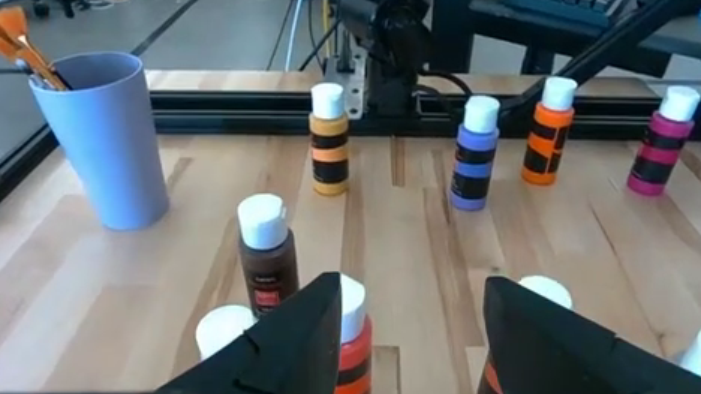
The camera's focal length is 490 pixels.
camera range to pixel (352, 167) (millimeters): 493
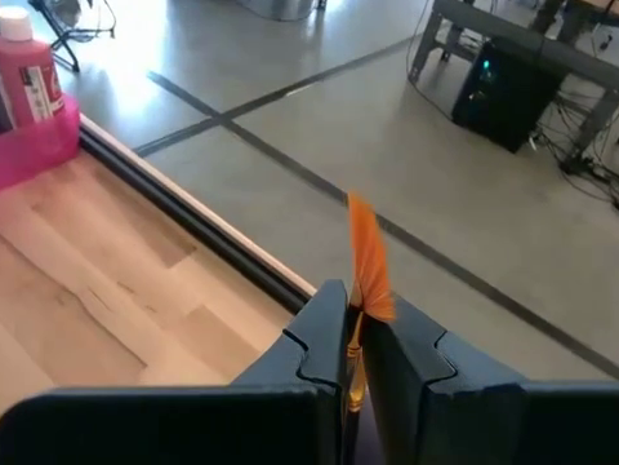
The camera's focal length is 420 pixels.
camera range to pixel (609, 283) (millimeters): 1791
